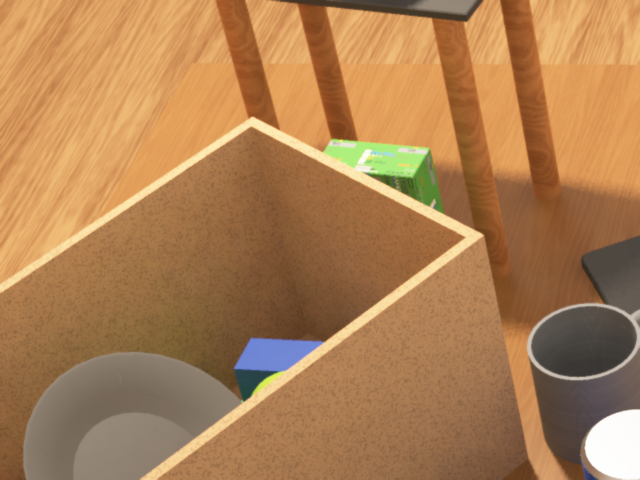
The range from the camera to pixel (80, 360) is 5.1 feet.
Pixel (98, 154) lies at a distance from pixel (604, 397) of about 5.6 feet.
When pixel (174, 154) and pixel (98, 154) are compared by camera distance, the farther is pixel (98, 154).
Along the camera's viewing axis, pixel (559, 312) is 5.0 feet out.
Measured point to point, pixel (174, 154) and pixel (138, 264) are 1.4 feet apart.
